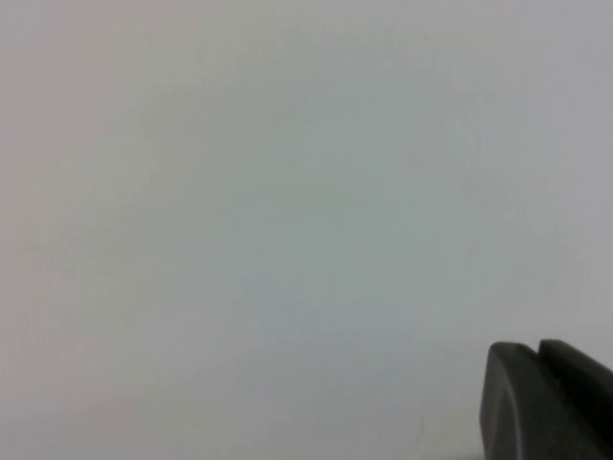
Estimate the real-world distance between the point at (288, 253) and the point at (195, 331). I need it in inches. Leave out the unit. 3.6
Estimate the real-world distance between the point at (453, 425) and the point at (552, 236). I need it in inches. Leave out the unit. 7.4
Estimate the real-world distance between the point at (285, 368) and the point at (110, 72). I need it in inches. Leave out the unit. 9.9
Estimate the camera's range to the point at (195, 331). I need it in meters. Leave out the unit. 0.422
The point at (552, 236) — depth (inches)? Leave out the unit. 16.5
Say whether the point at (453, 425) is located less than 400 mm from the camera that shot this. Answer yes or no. No
